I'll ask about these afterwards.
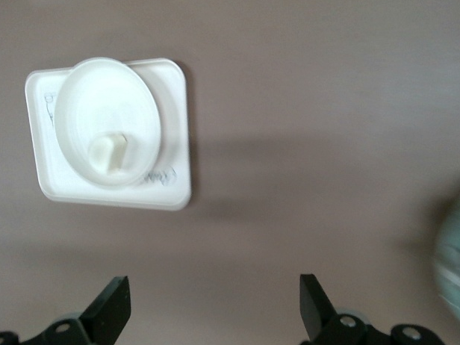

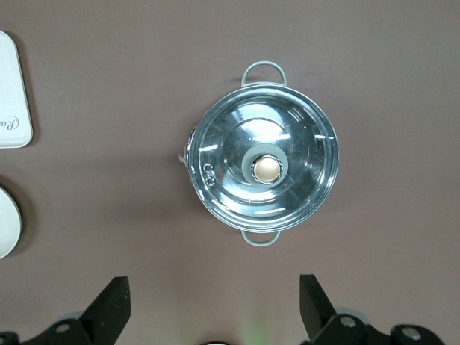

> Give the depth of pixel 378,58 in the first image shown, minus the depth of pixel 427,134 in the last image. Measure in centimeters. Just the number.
-24.6
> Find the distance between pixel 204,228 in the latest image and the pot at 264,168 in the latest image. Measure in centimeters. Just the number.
27.5
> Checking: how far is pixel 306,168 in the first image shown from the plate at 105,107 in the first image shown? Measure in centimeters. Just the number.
32.7
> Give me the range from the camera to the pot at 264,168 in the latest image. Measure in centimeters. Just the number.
41.0
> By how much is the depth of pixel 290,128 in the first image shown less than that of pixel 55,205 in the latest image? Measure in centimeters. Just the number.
24.0
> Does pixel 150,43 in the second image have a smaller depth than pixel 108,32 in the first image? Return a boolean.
false
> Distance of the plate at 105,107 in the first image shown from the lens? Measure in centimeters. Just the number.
46.5
